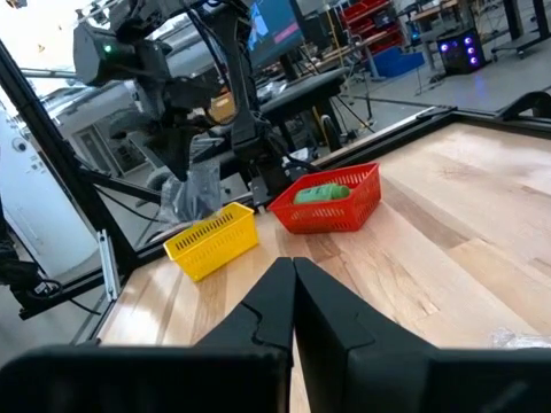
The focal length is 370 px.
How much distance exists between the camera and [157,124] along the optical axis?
52.9 cm

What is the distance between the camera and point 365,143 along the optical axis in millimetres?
800

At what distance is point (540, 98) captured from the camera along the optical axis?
585mm

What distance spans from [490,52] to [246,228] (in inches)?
162.38

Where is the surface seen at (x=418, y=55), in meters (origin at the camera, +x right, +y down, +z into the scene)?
(1.692, -1.792, 4.487)

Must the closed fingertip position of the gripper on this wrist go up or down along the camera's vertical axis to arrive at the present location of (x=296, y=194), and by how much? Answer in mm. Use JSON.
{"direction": "up", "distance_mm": 39}

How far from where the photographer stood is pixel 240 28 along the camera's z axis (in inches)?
28.95

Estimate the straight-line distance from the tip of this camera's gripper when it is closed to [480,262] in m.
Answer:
0.33

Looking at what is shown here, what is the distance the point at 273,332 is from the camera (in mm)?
63

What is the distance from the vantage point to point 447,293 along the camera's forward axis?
35.4 centimetres

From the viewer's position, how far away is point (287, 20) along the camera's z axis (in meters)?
0.98

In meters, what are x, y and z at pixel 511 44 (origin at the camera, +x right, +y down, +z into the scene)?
(2.231, -1.539, 3.612)

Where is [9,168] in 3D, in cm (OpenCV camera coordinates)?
(-235.3, -34.1, 315.1)

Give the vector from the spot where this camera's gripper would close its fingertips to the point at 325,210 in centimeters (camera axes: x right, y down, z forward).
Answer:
(6.5, -1.3, 42.2)

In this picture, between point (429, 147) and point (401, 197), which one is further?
point (429, 147)

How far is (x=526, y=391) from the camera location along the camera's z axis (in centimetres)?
3.6

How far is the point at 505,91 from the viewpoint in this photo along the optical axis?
9.529 feet

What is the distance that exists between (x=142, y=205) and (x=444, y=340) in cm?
69.5

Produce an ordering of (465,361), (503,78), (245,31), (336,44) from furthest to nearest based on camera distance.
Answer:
(336,44)
(503,78)
(245,31)
(465,361)

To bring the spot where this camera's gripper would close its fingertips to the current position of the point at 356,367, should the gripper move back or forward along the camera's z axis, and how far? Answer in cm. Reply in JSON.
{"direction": "back", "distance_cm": 5.4}

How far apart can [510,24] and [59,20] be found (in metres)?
4.49

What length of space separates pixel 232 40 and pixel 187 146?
27.7 cm

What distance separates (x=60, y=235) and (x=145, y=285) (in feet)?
10.71

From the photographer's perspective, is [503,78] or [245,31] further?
[503,78]

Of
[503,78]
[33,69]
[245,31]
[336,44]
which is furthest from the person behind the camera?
[336,44]

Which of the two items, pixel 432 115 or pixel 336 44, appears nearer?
pixel 432 115

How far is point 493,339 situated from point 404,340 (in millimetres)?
285
